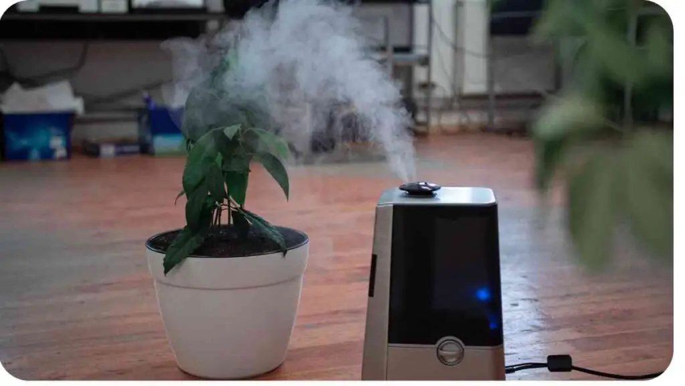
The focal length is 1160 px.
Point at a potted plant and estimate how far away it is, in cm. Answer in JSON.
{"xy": [228, 246], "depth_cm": 195.5}
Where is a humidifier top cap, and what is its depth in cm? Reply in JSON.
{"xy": [436, 195], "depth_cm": 179.1}
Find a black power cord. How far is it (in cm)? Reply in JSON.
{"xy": [569, 366], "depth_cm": 202.2}
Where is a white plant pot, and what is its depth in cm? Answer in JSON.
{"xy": [230, 311], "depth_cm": 191.8}
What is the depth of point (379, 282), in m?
1.79
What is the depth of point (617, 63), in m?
1.11
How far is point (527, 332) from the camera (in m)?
2.27
